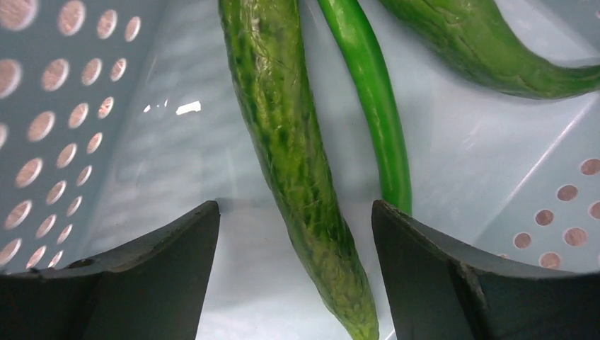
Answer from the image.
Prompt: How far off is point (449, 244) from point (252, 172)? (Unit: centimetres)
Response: 9.1 centimetres

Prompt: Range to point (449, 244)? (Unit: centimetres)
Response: 9.0 centimetres

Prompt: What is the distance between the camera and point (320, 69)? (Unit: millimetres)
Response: 130 millimetres

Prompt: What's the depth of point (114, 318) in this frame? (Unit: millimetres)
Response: 65 millimetres

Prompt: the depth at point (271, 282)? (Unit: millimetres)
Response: 174 millimetres

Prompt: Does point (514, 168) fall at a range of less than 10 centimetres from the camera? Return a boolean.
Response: False

